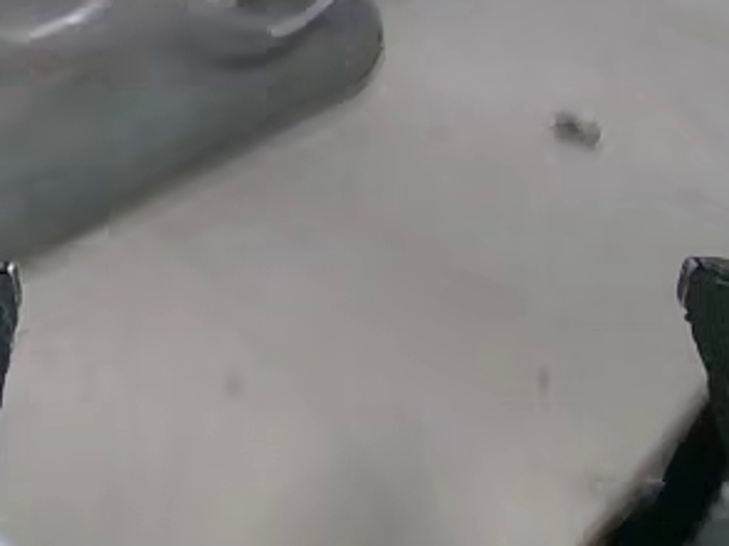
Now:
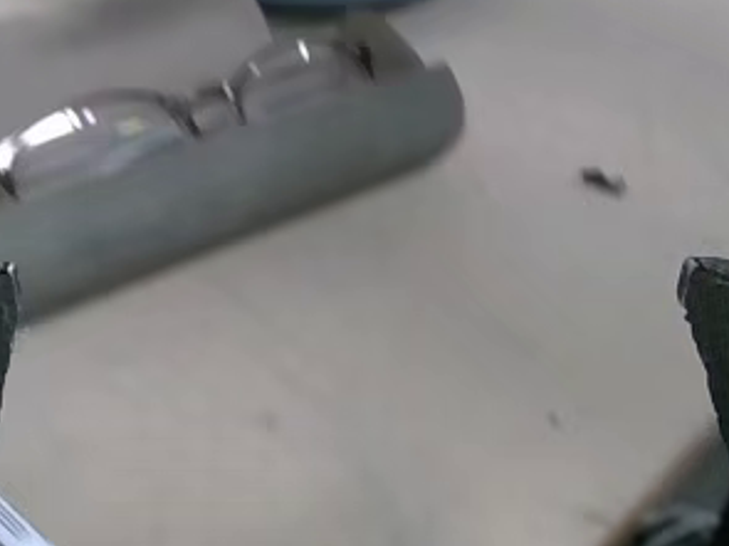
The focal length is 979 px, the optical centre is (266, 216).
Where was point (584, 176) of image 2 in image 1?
[556, 125]
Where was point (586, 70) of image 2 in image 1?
[549, 17]
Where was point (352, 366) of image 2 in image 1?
[322, 330]
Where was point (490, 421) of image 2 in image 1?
[474, 385]
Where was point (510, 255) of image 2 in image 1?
[483, 209]
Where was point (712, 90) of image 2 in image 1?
[678, 37]
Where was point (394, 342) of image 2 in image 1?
[366, 303]
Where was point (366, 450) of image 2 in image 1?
[343, 421]
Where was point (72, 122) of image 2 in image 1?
moved
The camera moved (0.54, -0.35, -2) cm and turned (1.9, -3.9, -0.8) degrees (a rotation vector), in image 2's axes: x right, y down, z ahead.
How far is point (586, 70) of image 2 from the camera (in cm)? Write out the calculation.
Match in image 1: (549, 17)
Lens distortion: small
Corrected for the turn = (549, 17) rotated by (-1.9, 3.9, 0.8) degrees = (623, 51)
Shift in x = 623 - 586 = 37 px
Pixels from centre = 623 - 266 = 357 px
Depth = (focal length * move right - pixels from centre * move ahead) / shift = (979 * 0.54 - 357 * (-2)) / 37 = (528.66 - (-714)) / 37 = 1242.66 / 37 = 33.6 cm
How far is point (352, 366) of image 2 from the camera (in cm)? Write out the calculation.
Match in image 1: (322, 330)
Lens distortion: small
Corrected for the turn = (322, 330) rotated by (-1.9, 3.9, 0.8) degrees = (388, 365)
Shift in x = 388 - 352 = 36 px
Pixels from centre = 388 - 266 = 122 px
Depth = (focal length * move right - pixels from centre * move ahead) / shift = (979 * 0.54 - 122 * (-2)) / 36 = (528.66 - (-244)) / 36 = 772.66 / 36 = 21.5 cm
